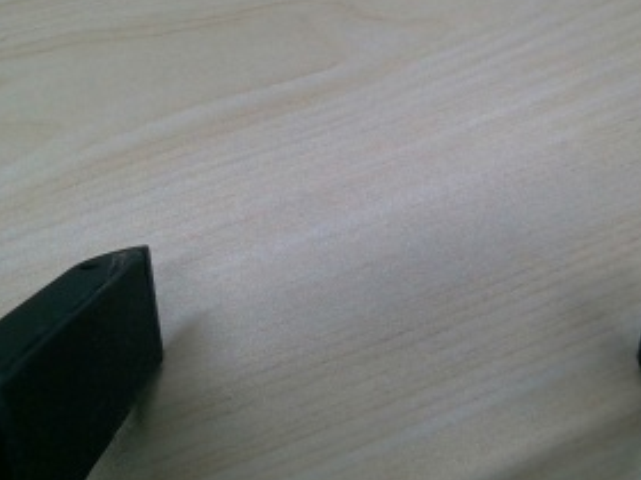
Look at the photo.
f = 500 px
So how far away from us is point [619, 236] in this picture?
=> 10 cm, roughly.
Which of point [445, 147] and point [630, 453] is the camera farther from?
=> Point [445, 147] is more distant.
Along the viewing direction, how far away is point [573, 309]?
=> 10 cm.
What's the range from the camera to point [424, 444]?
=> Close to 9 cm.
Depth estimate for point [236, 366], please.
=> Maybe 10 cm.
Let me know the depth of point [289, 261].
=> Its depth is about 11 cm.
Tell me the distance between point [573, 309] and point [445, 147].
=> They're about 5 cm apart.
